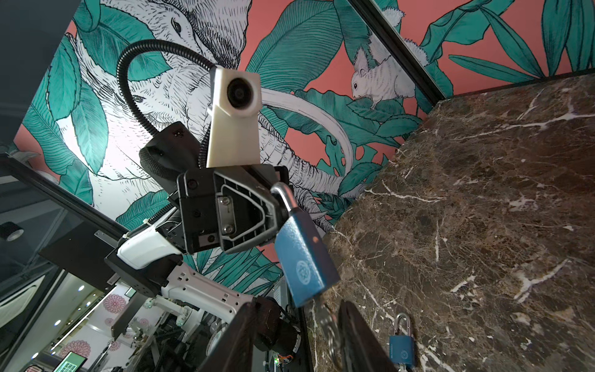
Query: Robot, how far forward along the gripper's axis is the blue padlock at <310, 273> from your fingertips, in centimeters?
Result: 0.6
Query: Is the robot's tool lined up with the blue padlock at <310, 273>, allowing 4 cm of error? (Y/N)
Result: Y
